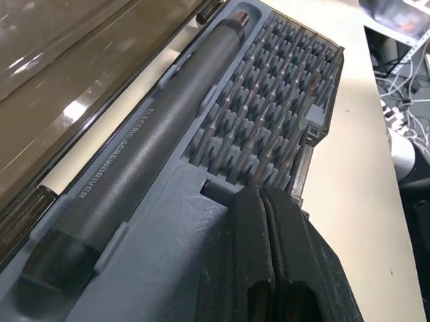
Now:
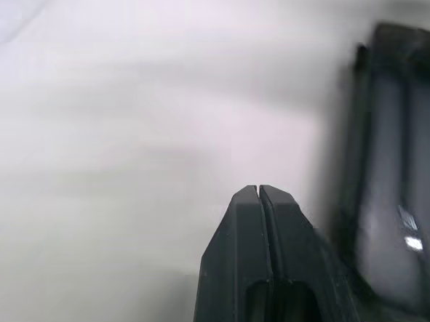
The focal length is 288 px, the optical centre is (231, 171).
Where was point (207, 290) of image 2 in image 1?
on the gripper
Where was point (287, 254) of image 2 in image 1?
on the gripper
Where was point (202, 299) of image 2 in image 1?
on the gripper
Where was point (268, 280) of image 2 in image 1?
on the gripper
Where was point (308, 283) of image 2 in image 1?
on the gripper
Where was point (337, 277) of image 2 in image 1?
on the gripper
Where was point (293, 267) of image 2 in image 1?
on the gripper
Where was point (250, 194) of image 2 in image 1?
on the gripper
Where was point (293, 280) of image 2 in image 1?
on the gripper
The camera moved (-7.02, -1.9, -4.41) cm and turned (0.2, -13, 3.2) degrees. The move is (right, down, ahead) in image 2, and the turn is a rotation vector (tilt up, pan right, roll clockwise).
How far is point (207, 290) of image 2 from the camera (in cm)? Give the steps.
In image 1: it moves with the camera, so can't triangulate
Depth by eye ≈ 5.7 cm
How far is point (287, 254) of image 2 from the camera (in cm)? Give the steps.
In image 1: it moves with the camera, so can't triangulate
Depth by eye ≈ 6.2 cm
